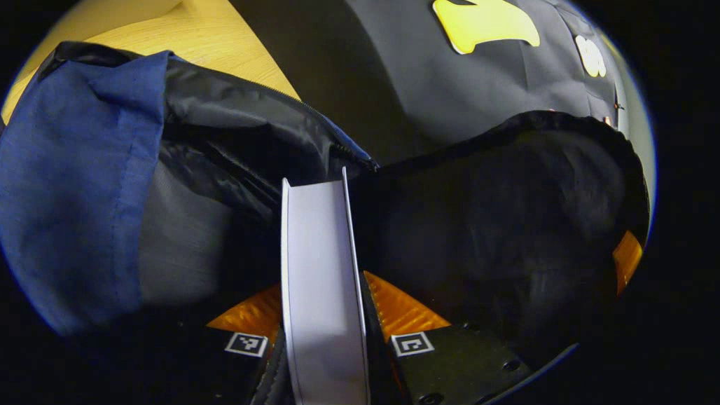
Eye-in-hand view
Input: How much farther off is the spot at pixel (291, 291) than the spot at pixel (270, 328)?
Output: ~2.4 centimetres
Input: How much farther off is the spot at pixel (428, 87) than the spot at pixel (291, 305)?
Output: ~28.5 centimetres
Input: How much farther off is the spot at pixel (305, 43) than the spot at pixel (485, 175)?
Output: ~12.7 centimetres
